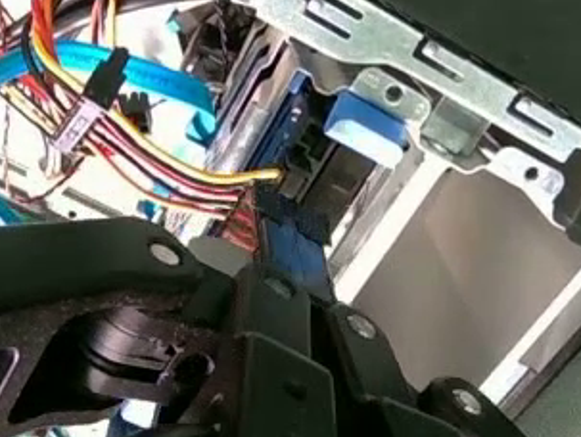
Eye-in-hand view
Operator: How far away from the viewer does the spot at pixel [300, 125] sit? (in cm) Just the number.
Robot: 17
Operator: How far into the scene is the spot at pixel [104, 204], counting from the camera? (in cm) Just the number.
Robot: 33
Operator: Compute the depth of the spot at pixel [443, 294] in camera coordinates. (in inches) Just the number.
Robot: 11
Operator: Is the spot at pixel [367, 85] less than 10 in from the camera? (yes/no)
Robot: Yes.
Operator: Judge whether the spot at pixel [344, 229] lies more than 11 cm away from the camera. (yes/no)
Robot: Yes.
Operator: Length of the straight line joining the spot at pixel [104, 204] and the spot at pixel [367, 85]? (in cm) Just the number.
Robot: 20
